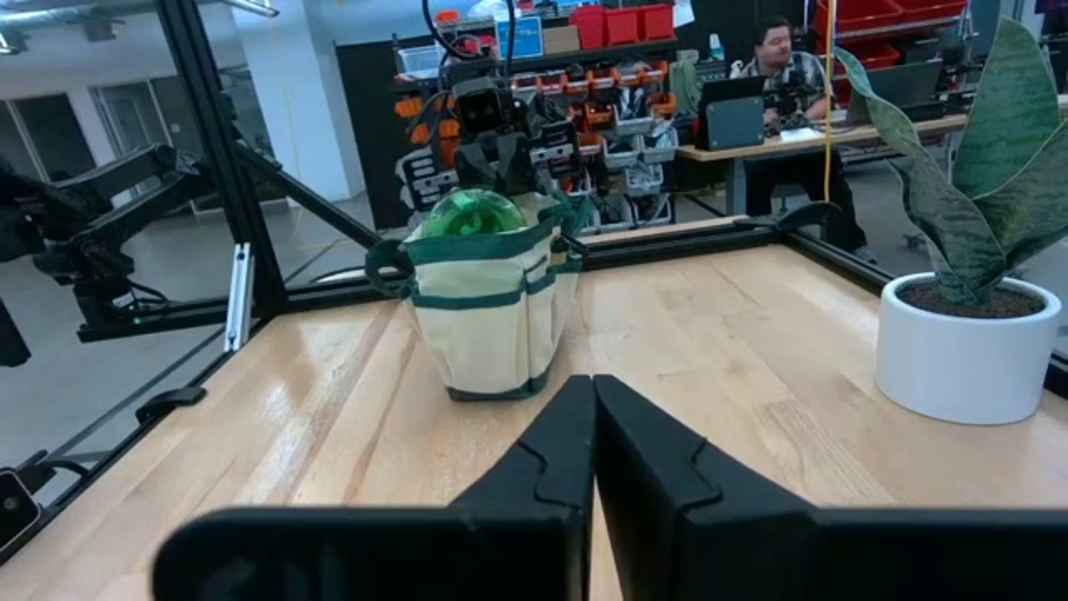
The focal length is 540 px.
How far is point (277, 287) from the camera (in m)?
0.753
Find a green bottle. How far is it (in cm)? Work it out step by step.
Location: (473, 211)
Endpoints: (431, 214), (516, 208)
Apparent size = √((516 - 431)² + (214 - 208)²) = 85 px
Physical size ≈ 7.2 cm
Depth = focal length × physical size / apparent size = 540 × 7.2 / 85 = 45.7 cm
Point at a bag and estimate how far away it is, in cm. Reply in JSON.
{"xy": [488, 291], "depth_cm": 41.7}
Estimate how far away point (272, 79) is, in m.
4.805
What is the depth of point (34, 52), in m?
4.316
